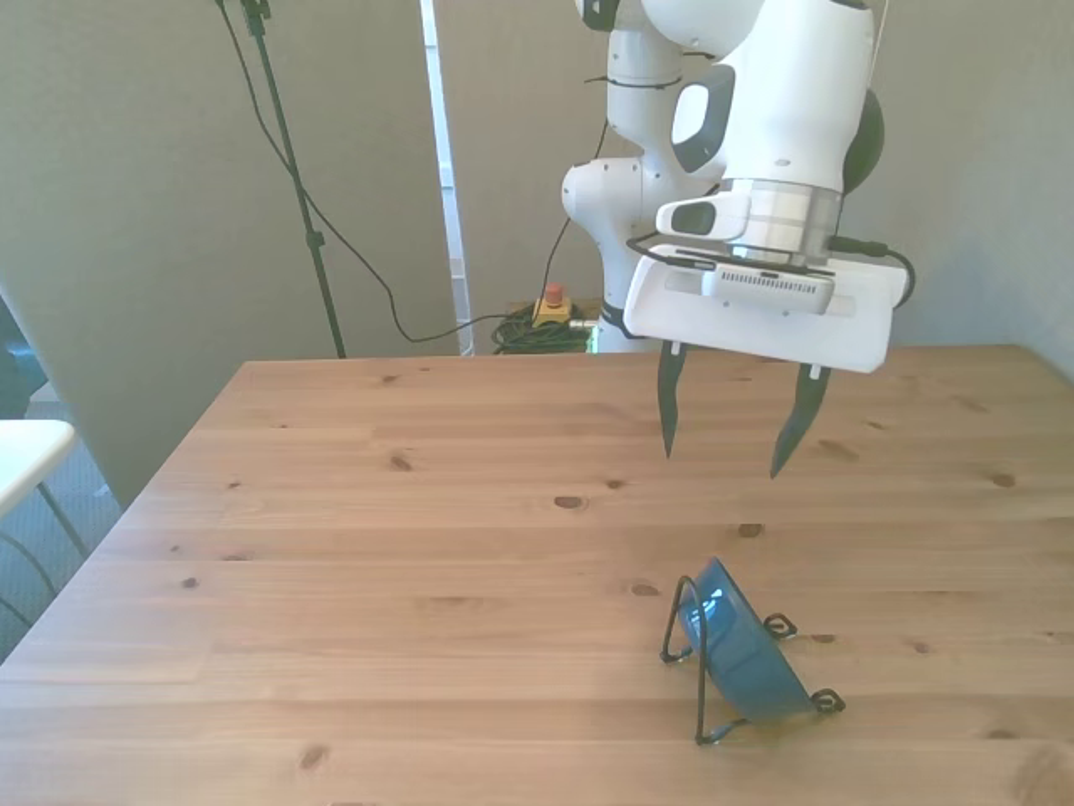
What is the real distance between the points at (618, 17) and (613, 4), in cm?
2.3
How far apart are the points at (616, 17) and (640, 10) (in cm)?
3.0
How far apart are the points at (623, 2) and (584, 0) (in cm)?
4.8
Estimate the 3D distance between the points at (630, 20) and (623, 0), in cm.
3.2
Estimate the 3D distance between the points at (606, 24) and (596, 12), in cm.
2.5
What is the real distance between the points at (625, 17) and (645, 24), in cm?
3.1
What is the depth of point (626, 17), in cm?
82.1
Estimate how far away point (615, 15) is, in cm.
81.7
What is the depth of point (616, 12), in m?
0.81
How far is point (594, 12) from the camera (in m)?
0.81
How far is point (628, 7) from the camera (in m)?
0.81
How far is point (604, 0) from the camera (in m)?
0.80
